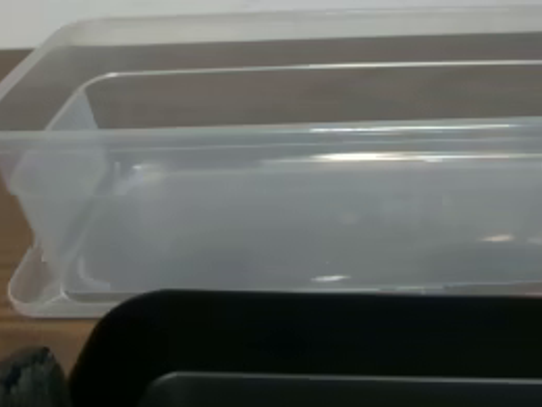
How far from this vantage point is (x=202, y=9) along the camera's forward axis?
59.5 centimetres

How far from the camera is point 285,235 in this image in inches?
12.73

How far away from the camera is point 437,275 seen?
328mm

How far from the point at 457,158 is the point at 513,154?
0.02m

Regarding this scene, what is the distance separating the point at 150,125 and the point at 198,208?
123 millimetres

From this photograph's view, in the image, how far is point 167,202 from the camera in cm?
31.8

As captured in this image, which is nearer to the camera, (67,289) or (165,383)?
(165,383)

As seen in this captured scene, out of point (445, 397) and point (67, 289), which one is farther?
point (67, 289)

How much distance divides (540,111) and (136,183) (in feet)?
0.75

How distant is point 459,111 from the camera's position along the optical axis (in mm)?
387

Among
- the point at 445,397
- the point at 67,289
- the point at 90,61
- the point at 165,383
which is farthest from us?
the point at 90,61

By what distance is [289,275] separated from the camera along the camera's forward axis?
0.34 meters

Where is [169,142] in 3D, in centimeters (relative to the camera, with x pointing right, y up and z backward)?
(-4.1, 2.6, -29.4)

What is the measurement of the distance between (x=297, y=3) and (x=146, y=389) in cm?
37.7

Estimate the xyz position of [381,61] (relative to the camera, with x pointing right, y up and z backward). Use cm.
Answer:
(6.4, 8.2, -38.2)

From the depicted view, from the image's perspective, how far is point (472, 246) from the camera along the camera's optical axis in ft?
1.06

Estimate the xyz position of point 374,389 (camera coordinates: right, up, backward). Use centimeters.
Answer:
(4.5, -7.9, -29.2)

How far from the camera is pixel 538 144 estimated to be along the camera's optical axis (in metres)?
0.27

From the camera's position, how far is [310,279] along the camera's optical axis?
1.107ft

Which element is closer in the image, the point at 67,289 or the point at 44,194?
the point at 44,194

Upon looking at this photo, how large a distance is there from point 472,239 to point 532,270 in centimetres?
3.4

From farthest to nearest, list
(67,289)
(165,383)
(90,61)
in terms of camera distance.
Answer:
(90,61), (67,289), (165,383)

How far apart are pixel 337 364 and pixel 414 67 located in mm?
176
